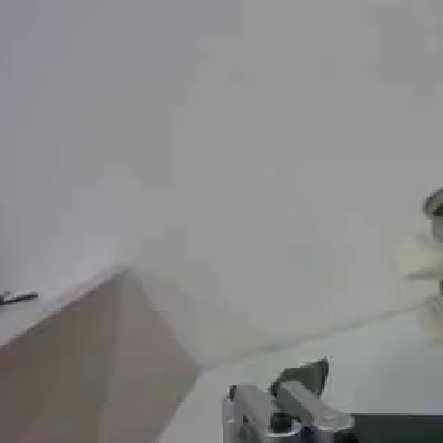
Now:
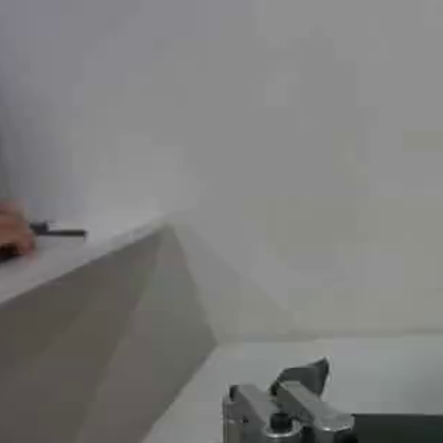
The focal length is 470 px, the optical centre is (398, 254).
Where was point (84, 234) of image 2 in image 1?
[38, 296]
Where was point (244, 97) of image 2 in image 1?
[165, 128]
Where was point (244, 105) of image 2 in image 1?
[167, 136]
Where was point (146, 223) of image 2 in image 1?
[101, 272]
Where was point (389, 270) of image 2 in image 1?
[348, 263]
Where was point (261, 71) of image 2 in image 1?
[175, 100]
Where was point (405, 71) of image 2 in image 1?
[312, 67]
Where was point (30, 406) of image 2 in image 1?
out of view
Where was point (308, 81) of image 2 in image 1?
[222, 99]
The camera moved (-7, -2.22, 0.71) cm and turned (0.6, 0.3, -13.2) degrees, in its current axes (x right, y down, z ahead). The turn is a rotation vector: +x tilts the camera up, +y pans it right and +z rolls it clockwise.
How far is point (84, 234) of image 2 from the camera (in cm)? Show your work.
Match in image 1: (38, 296)
Lens distortion: too large to triangulate
Estimated depth ≈ 58.9 cm
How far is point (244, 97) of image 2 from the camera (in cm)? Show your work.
Match in image 1: (165, 128)
Lens distortion: small
With the camera's turn undone = (165, 128) rotated by (-0.6, -0.3, 13.2) degrees = (197, 83)
Disparity in x = 197 - 244 = -47 px
Pixels from centre = 197 - 398 = -201 px
Depth = (focal length * move right - pixels from centre * move ahead) / disparity = (470 * (-7) - (-201) * 0.71) / (-47) = (-3290 - (-142.71)) / (-47) = -3147.29 / (-47) = 67.0 cm
